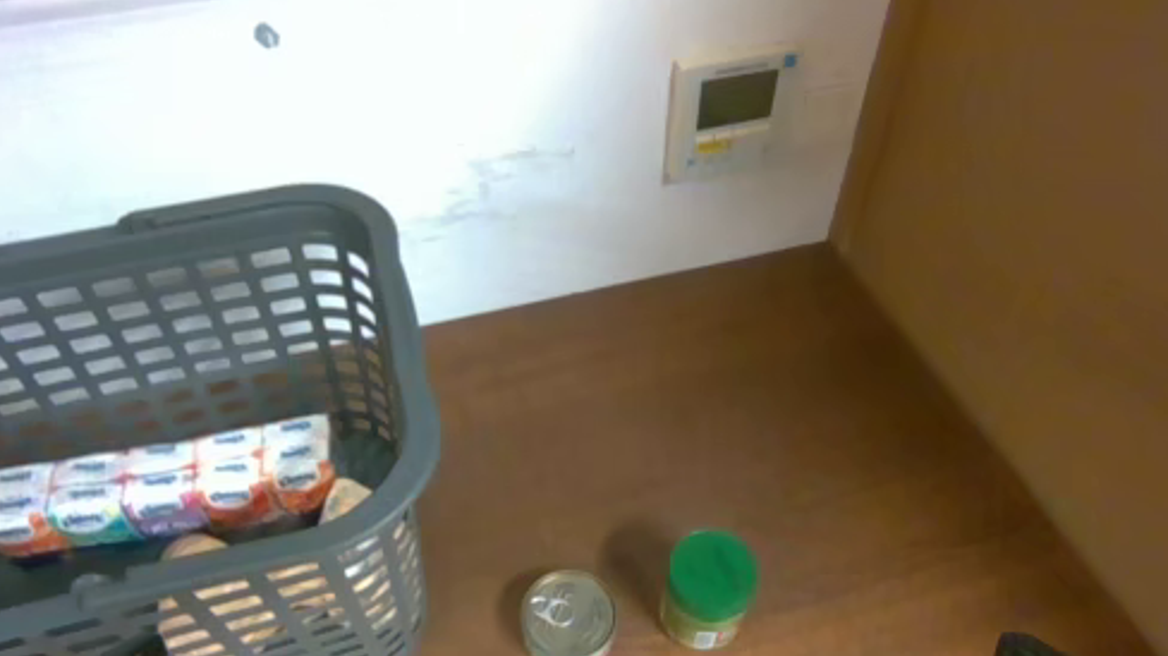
**need width of the container @ (714, 568)
No need to be exact.**
6 cm, roughly.

**need width of the small packet @ (159, 501)
No need to be exact.**
5 cm, roughly.

**Let me know the depth of the small packet @ (159, 501). No need to be exact.**
Depth: 60 cm.

**At what distance from the camera does the container @ (714, 568) appear? No need to be exact.**
58 cm, roughly.

**So how long's the container @ (714, 568)? No need to be exact.**
Looks like 9 cm.

**How far apart are the container @ (714, 568) and the small packet @ (159, 501) in real space, point to point? No need to be exact.**
Somewhere around 43 cm.

